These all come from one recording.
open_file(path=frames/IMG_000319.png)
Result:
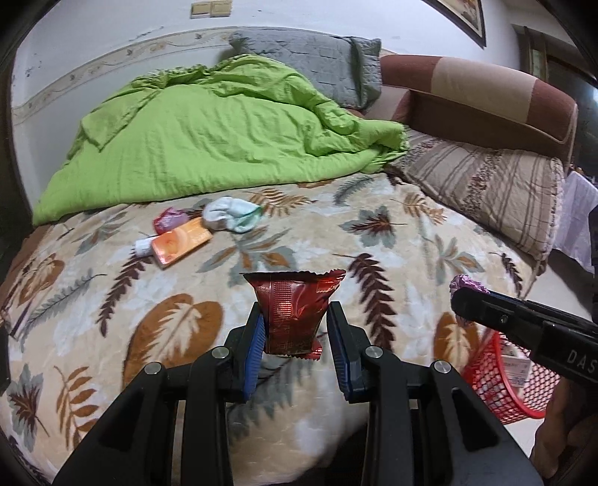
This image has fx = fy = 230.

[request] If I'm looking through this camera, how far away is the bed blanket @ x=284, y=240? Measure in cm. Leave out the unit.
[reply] 38.9
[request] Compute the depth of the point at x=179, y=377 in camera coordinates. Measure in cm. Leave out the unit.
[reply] 6.6
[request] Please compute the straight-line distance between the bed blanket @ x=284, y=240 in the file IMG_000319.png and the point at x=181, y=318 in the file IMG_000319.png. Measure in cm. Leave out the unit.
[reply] 21.1
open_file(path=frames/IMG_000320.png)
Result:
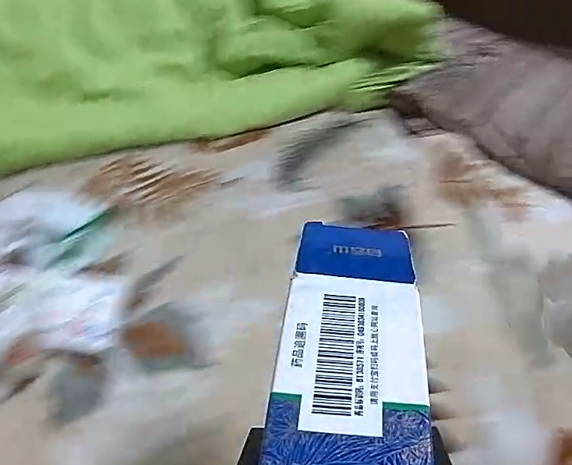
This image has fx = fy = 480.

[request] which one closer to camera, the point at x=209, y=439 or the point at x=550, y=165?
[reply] point at x=209, y=439
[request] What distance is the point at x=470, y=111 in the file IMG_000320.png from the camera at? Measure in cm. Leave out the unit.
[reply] 63.4
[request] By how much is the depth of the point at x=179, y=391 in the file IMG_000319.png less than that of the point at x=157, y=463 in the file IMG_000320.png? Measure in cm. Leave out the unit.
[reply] 14.9
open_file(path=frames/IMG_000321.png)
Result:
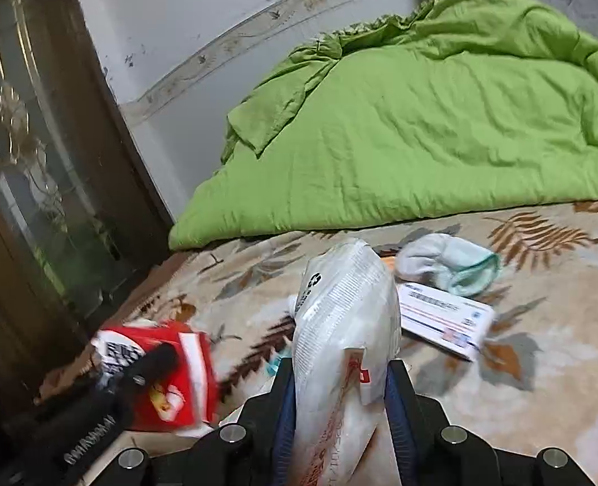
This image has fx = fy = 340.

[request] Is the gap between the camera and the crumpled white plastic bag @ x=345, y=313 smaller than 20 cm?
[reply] yes
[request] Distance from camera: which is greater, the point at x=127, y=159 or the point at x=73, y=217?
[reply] point at x=127, y=159
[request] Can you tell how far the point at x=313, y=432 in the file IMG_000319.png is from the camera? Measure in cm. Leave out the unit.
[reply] 16.3
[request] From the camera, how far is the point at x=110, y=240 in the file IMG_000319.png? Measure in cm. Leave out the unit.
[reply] 33.8
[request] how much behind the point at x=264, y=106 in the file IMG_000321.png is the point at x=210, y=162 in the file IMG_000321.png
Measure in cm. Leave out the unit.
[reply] 46.3
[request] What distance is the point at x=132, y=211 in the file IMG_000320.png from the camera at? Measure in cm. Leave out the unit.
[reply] 40.8
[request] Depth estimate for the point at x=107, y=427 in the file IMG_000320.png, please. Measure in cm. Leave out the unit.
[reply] 22.6
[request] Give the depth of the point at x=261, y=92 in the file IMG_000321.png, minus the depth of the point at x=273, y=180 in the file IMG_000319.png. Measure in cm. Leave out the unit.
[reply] 21.1
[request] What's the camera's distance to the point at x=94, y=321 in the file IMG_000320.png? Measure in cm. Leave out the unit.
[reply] 27.5
